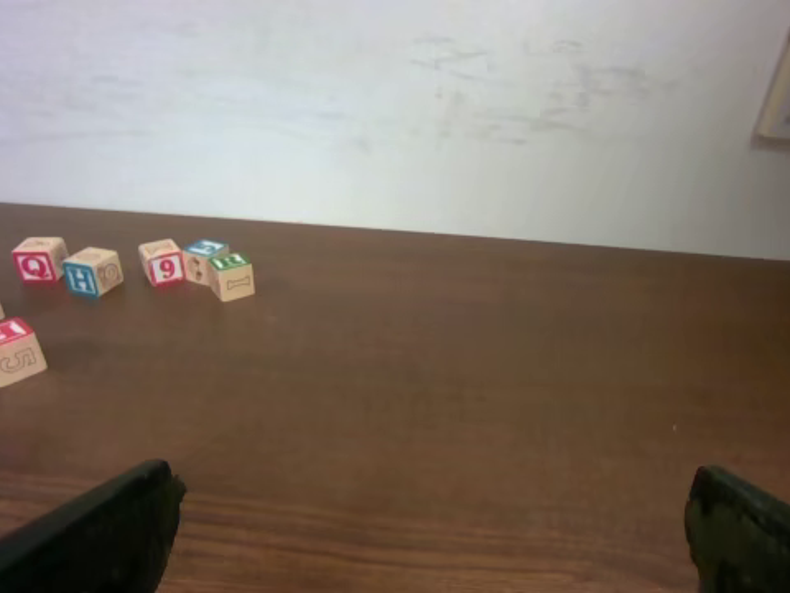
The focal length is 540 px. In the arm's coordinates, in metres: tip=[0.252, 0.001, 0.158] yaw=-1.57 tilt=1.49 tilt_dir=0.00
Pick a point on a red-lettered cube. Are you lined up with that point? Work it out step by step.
Red-lettered cube: pixel (4, 345)
Going straight down, the gripper lands: below the image
Error right in the image ≈ -0.274 m
Error up in the image ≈ 0.219 m
Image right, in the arm's axes = (cos(yaw), sin(yaw)) = (cos(-1.57), sin(-1.57)) = (0.001, -1.000)
Image up, in the arm's axes = (-sin(yaw), cos(yaw)) = (1.000, 0.001)
Move = error right × image right + error up × image up = -0.274 × (0.001, -1.000) + 0.219 × (1.000, 0.001) = (0.219, 0.274) m
New position = tip + move = (0.252, 0.001) + (0.219, 0.274) = (0.471, 0.275) m
Distance to move = √(0.219² + 0.274²) = 0.351 m
Lined up (within 0.02 m)? 0.351 ≥ 0.02, so no
